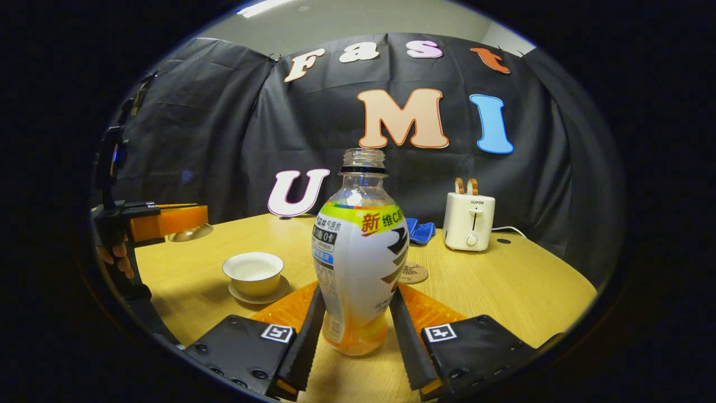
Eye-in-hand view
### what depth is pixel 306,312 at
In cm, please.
9.2 centimetres.

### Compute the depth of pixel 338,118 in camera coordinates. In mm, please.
816 millimetres.

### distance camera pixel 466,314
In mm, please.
191 millimetres.

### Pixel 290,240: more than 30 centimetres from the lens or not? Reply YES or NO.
YES.

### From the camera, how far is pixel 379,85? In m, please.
0.696 metres.

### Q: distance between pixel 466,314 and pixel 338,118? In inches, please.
38.7 inches.

